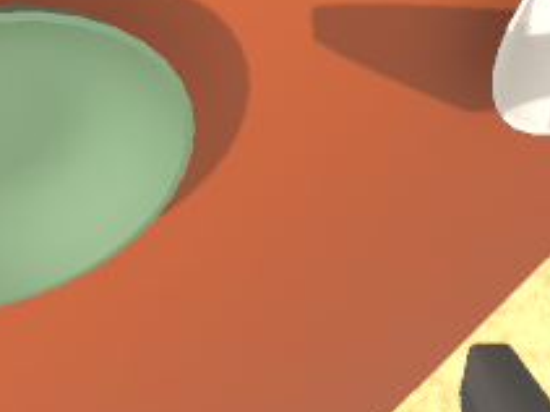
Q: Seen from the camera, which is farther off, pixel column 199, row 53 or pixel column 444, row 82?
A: Pixel column 444, row 82
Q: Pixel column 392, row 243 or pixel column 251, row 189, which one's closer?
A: Pixel column 251, row 189
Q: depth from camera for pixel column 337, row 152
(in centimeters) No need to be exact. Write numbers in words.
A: Thirty-nine centimetres
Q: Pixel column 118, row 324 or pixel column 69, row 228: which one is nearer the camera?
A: Pixel column 69, row 228
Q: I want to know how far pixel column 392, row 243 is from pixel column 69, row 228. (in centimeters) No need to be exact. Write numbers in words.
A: Twenty-one centimetres
